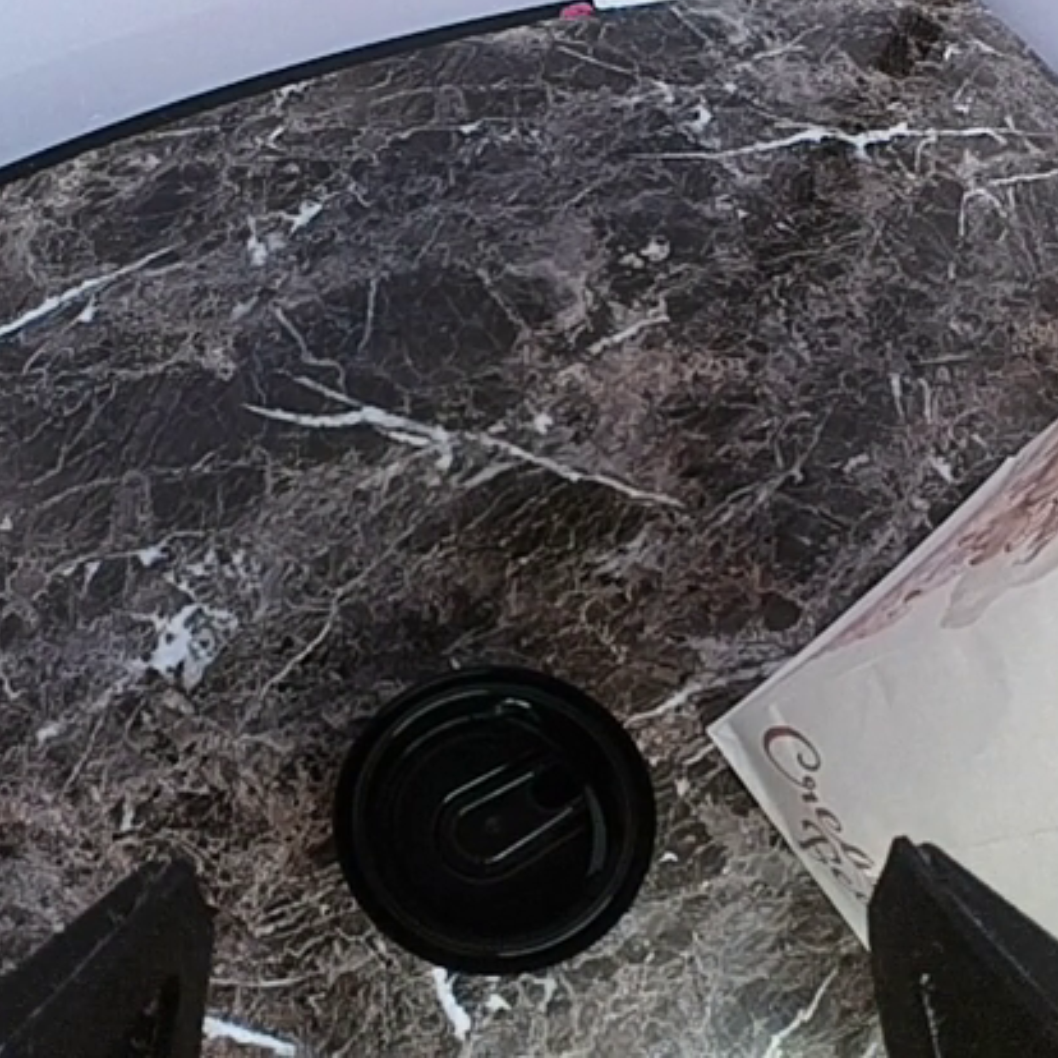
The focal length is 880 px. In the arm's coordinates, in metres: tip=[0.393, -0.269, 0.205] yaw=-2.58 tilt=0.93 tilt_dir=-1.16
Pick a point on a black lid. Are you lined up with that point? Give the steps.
Black lid: pixel (497, 816)
Going straight down, the gripper lands at: (437, 898)
Error right in the picture ≈ 0.018 m
Error up in the picture ≈ 0.025 m
Picture right, in the arm's axes = (cos(yaw), sin(yaw)) = (cos(-2.58), sin(-2.58)) = (-0.846, -0.533)
Picture up, in the arm's axes = (-sin(yaw), cos(yaw)) = (0.533, -0.846)
Move = error right × picture right + error up × picture up = 0.018 × (-0.846, -0.533) + 0.025 × (0.533, -0.846) = (-0.002, -0.031) m
New position = tip + move = (0.393, -0.269) + (-0.002, -0.031) = (0.391, -0.300) m
Length of the move = √((-0.002)² + (-0.031)²) = 0.031 m
Lined up (within 0.02 m)? 0.031 ≥ 0.02, so no
